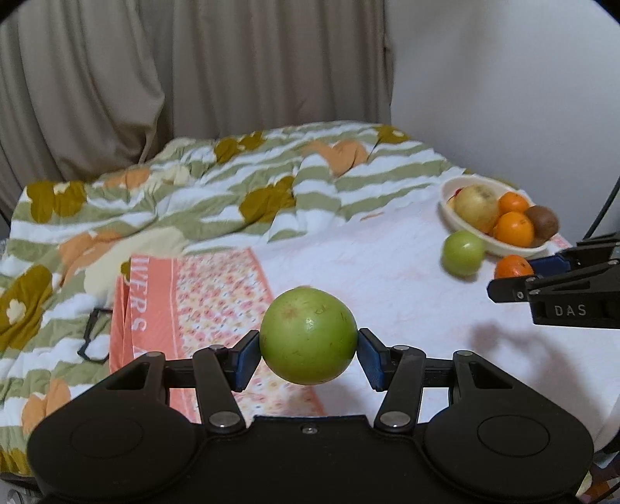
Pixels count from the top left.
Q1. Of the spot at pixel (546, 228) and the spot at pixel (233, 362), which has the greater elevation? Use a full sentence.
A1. Of the spot at pixel (546, 228) and the spot at pixel (233, 362), the spot at pixel (233, 362) is higher.

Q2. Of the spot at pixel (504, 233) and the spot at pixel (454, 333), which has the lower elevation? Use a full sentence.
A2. Of the spot at pixel (504, 233) and the spot at pixel (454, 333), the spot at pixel (454, 333) is lower.

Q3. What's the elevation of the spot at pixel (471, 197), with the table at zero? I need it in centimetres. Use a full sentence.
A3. Measured up from the table, the spot at pixel (471, 197) is at 5.8 cm.

